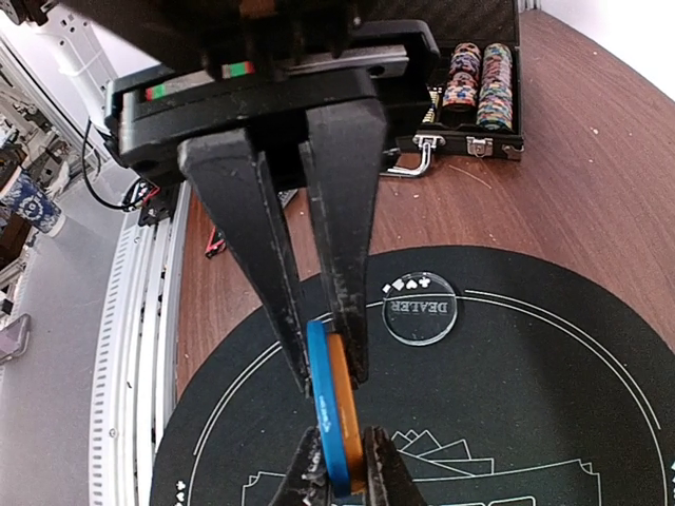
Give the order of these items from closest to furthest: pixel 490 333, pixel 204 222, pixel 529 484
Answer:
pixel 529 484
pixel 490 333
pixel 204 222

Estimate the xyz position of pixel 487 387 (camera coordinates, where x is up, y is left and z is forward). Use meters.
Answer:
(-0.102, -0.108, 0.237)

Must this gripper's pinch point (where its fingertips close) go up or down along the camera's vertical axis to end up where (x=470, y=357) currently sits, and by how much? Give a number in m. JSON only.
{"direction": "down", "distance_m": 0.028}

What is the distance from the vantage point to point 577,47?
427 millimetres

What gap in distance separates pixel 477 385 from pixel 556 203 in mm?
190

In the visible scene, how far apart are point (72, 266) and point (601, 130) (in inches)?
32.18

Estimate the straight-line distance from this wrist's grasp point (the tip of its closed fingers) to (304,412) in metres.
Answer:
0.20

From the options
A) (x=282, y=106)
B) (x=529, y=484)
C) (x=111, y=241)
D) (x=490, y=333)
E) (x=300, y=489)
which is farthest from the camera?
(x=111, y=241)

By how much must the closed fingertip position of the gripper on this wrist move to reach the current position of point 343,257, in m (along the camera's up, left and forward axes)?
(0.052, 0.001, 0.014)

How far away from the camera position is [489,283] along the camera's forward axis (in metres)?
0.28

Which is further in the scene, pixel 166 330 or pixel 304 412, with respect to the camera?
pixel 166 330

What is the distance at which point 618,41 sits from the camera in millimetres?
388

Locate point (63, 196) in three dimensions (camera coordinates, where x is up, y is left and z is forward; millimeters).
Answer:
(132, 690, 698)

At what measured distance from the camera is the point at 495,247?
0.982 ft

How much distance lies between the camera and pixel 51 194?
721 millimetres

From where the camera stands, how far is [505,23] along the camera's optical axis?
399 mm

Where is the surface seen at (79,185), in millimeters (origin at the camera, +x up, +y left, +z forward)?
(154, 626, 688)

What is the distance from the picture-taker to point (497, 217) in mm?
315

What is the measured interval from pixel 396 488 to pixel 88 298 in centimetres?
54.6

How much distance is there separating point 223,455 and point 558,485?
26.7cm

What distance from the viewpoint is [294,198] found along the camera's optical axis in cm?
41.0

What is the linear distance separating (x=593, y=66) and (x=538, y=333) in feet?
1.41

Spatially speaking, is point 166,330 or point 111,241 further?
point 111,241

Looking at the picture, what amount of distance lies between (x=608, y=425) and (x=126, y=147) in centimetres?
31.5

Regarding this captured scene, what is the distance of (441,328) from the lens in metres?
0.27

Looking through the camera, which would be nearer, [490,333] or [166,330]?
[490,333]

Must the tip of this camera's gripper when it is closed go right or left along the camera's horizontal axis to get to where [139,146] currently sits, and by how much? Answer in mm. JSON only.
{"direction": "left", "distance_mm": 60}
